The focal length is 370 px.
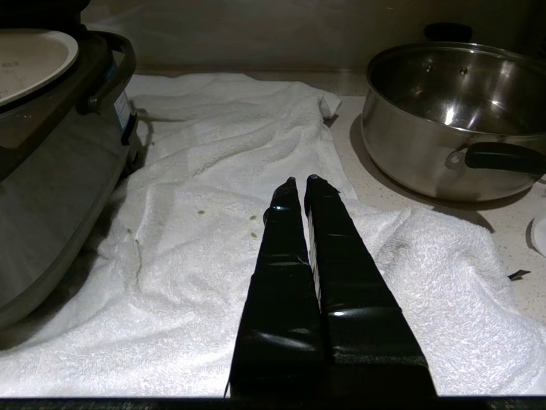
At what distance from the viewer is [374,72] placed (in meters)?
0.482

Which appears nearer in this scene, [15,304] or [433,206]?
[15,304]

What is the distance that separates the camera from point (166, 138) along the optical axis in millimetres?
533

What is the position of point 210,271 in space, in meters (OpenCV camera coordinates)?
(-0.062, 0.068, 0.367)

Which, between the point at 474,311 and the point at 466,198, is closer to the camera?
the point at 474,311

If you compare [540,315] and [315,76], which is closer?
[540,315]

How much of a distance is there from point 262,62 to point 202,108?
0.529 ft

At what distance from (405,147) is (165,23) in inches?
18.32

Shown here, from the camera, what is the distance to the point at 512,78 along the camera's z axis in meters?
0.496

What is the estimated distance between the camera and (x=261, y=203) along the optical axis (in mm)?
434

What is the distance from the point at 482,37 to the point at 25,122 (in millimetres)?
657

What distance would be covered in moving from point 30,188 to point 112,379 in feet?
0.536

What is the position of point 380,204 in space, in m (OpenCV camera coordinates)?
(0.135, 0.000, 0.453)

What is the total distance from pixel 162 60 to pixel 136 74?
0.179 feet

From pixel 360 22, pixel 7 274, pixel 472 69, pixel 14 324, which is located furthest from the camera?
pixel 360 22

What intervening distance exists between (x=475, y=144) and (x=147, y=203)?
35.6cm

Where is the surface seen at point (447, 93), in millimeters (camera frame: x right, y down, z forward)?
(260, -166, 537)

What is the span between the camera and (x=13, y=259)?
270 millimetres

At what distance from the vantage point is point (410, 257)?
290 mm

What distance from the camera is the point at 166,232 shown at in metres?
0.405

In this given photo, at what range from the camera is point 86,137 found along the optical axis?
0.348 metres

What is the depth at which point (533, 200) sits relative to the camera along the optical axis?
45.7cm

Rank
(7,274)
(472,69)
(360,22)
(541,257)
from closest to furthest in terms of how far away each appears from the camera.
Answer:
1. (7,274)
2. (541,257)
3. (472,69)
4. (360,22)
